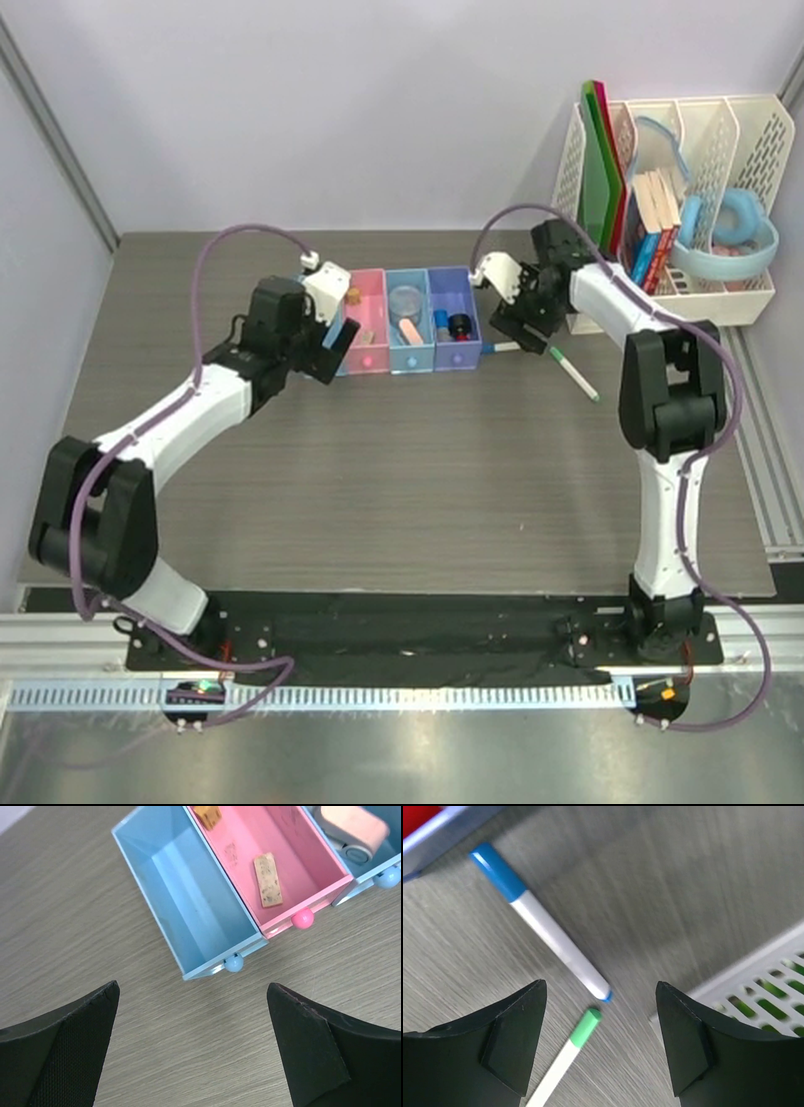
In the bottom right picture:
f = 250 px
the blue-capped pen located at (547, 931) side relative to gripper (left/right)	left
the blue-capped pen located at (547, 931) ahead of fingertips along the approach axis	2.4 cm
